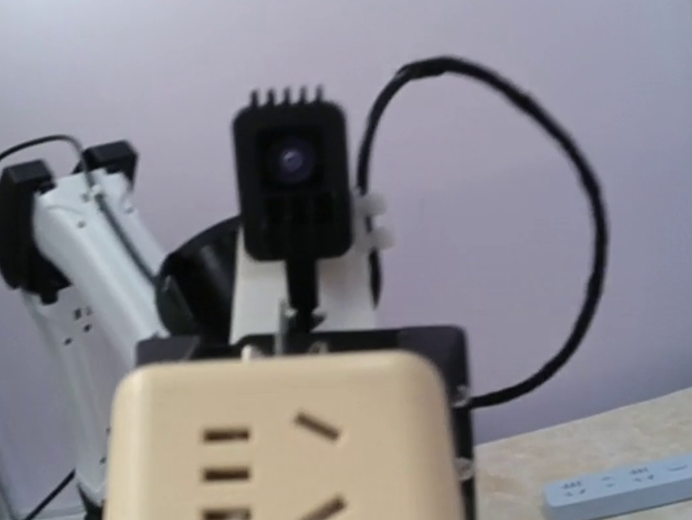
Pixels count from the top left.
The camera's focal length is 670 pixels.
Could you estimate how far point (355, 322) is from the camera?
22.4cm

how far is it point (423, 109) to point (179, 434)
69.3cm

distance from point (355, 322) to point (340, 430)?
12.4cm

Which one is more distant from the lens: point (686, 202) or point (315, 208)?
point (686, 202)

How far apart, point to point, are point (686, 202) and point (315, 208)?
76.3cm

